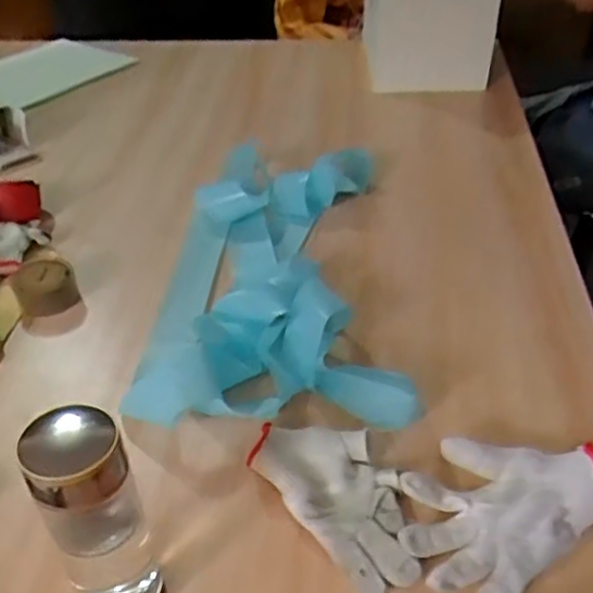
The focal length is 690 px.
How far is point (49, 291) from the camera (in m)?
0.82
